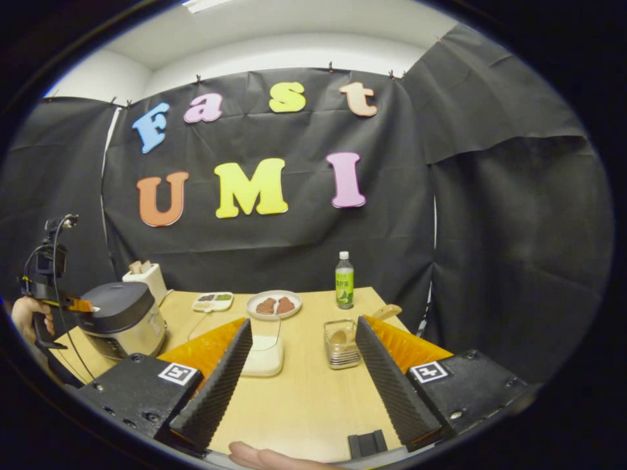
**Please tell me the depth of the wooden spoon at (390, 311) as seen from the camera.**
33.5 cm

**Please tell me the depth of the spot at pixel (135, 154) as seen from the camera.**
71.5 cm

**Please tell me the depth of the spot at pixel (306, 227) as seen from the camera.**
97.7 cm

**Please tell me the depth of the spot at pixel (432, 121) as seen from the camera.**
80.0 cm

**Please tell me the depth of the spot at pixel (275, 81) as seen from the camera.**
89.6 cm

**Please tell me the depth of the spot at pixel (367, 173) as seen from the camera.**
96.4 cm

